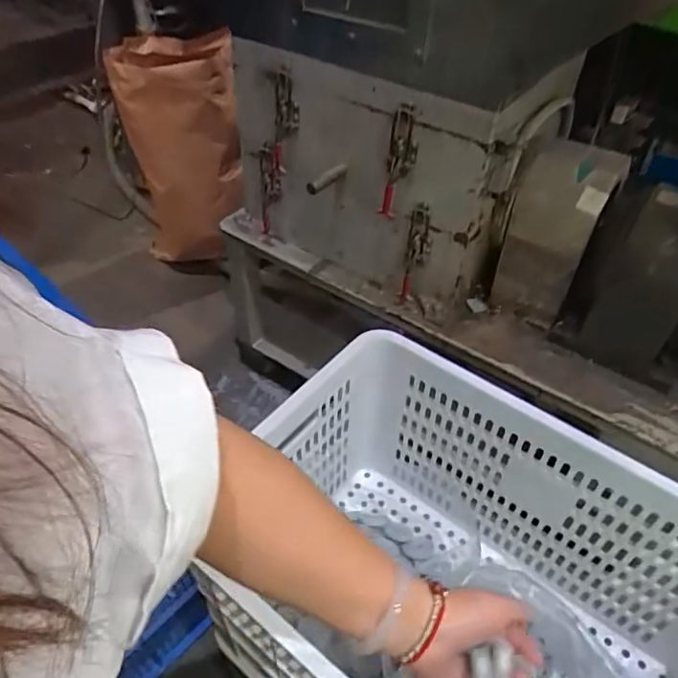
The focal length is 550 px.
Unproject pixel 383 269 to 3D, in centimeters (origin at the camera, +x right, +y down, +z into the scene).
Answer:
(8.2, -12.7, 101.3)

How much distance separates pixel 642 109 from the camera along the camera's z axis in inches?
60.06

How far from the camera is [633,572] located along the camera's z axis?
0.683 metres

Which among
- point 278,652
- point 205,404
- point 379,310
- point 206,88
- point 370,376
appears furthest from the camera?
point 206,88

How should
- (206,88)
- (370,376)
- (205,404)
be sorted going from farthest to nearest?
(206,88), (370,376), (205,404)

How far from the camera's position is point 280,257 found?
1.107 metres

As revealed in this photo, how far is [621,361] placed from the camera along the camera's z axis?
0.926 metres

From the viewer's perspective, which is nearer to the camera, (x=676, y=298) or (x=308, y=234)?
(x=676, y=298)

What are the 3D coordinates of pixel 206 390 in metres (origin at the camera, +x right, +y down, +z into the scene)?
(-0.057, 0.022, 0.238)

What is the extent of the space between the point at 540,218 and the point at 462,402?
0.384 m

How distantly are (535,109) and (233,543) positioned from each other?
851 millimetres

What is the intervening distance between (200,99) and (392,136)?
25.85 inches

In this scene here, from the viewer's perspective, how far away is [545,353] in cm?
95.7

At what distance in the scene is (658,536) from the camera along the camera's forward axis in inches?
24.66

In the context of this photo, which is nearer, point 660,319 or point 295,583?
point 295,583

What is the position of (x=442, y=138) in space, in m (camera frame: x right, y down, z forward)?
(0.166, -0.320, 0.880)

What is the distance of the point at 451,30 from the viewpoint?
0.791 metres

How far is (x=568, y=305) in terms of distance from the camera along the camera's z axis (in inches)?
37.70

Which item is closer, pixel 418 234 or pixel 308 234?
pixel 418 234

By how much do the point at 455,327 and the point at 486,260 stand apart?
0.132 m

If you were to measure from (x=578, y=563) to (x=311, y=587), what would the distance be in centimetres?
53.3

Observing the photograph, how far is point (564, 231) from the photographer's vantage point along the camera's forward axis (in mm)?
901

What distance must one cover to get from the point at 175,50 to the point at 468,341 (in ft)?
3.773
